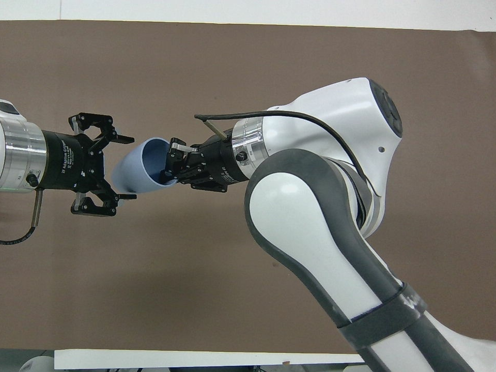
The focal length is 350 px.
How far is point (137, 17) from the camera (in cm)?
88.8
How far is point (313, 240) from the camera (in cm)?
29.1
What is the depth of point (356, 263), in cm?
27.6
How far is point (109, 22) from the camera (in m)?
0.883
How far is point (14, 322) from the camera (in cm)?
81.4
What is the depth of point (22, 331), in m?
0.812
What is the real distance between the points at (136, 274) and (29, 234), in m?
0.273
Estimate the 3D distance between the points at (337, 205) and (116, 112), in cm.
70.9
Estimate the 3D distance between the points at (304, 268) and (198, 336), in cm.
59.9
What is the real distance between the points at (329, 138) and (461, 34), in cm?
79.4
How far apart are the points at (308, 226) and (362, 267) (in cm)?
5.1
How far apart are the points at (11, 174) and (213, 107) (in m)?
0.568
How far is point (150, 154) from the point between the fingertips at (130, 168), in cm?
4.1
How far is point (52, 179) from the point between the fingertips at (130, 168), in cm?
15.5
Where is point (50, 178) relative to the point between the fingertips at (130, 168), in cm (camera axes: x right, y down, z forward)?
-6.6, 2.0, -14.1
